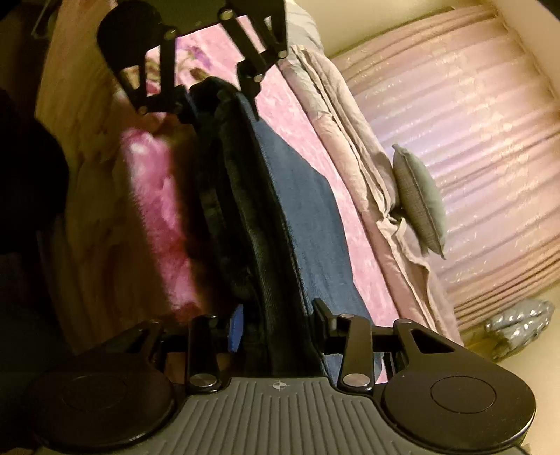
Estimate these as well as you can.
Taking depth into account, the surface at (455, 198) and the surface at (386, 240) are 1.16 m apart.
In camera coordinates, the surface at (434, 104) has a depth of 1.30 m.
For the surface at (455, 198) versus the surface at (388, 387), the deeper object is the surface at (455, 198).
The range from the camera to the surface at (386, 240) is 0.68 m.
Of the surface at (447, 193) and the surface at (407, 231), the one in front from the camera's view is the surface at (407, 231).
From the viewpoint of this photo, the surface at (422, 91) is 1.31 m away.
